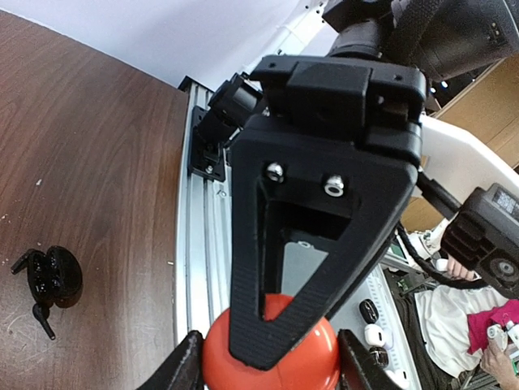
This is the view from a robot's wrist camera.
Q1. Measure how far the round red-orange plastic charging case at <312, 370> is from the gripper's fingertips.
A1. 22 millimetres

